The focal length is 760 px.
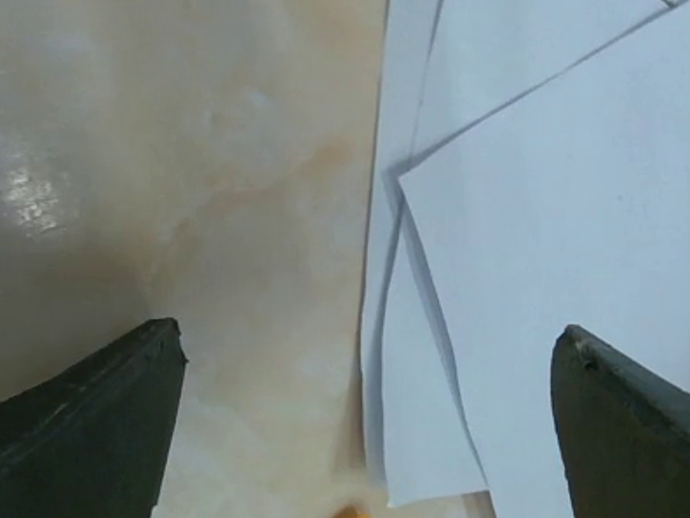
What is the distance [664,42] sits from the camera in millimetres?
270

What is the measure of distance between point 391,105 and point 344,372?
67mm

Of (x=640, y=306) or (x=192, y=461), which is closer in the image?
(x=192, y=461)

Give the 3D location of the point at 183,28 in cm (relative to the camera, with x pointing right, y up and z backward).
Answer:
(-3.1, 4.5, -14.5)

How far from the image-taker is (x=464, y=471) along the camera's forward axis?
22.5cm

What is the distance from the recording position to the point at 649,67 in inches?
10.44

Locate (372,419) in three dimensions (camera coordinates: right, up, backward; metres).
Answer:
(0.007, -0.041, -0.196)

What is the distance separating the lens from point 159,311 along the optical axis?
0.497 feet

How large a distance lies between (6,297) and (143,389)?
29mm

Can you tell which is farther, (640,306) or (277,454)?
(640,306)

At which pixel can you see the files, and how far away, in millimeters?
(628, 194), 268 millimeters

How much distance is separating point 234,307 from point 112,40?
6.0cm

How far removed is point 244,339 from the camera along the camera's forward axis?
0.166m

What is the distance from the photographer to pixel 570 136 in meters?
0.237

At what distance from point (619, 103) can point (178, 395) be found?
0.601ft

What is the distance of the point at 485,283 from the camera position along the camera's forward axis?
21.9 centimetres

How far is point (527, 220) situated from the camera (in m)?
0.228
